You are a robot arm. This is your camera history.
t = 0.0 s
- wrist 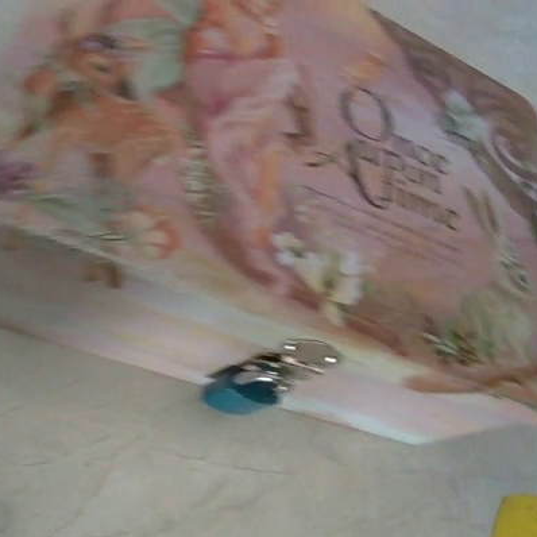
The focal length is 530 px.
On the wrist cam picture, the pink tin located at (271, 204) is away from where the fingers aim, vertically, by 3.0cm up.
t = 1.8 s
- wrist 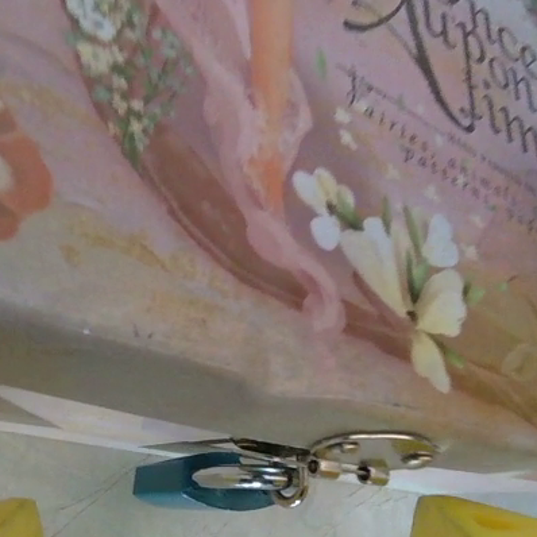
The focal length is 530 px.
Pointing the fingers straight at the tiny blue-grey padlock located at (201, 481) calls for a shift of 0.5cm left and 0.3cm up.
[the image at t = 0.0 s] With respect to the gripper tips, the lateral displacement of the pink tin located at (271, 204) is 1.7cm right.
